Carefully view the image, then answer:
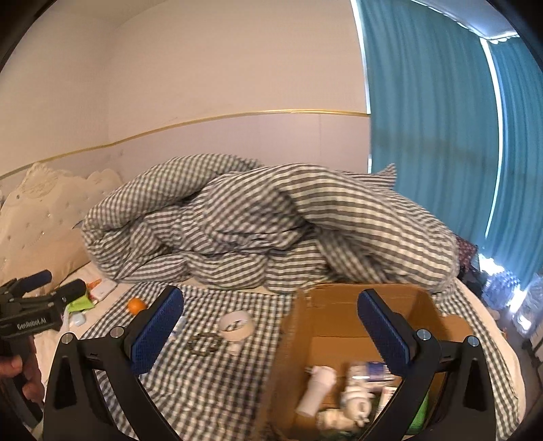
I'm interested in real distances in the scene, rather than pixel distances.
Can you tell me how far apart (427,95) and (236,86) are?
4.588 feet

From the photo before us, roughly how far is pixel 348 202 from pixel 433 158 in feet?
4.716

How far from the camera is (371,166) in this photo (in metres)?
1.288

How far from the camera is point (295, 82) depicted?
1094mm

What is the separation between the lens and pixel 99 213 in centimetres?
48.2

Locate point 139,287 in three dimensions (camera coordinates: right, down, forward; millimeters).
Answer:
(-439, 198, 581)

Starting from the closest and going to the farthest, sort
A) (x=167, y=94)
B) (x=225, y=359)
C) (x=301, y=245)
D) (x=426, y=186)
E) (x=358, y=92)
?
(x=225, y=359) → (x=301, y=245) → (x=358, y=92) → (x=167, y=94) → (x=426, y=186)

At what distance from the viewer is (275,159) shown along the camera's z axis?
1313 millimetres

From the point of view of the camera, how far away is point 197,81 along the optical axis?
1.139m

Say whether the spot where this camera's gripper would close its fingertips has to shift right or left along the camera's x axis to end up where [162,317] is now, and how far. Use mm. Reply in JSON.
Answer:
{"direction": "left", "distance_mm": 52}

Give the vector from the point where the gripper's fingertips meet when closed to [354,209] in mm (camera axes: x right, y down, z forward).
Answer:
(155, -72, 247)

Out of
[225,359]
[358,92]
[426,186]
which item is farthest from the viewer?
[426,186]

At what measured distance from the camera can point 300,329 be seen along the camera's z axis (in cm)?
31.4

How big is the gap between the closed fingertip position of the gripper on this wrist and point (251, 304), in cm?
43.9

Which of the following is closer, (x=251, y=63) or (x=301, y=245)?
(x=301, y=245)

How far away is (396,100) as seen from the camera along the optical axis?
106.7cm

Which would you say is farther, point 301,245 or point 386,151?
point 386,151

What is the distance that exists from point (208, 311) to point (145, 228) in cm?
33.3

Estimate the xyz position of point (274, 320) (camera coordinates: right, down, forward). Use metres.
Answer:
(0.006, 0.226, 0.477)

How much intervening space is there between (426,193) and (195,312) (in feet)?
5.597

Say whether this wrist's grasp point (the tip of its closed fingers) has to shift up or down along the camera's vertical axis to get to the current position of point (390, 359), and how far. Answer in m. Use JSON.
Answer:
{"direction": "down", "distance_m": 0.020}

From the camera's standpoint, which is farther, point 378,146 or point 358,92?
point 378,146

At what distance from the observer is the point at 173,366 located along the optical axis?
1.121ft

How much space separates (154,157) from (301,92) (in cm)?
117.1

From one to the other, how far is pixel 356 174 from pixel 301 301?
0.727 m

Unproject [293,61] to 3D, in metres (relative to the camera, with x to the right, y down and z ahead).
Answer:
(0.140, -1.064, 1.028)

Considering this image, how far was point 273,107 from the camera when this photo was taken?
118.0 centimetres
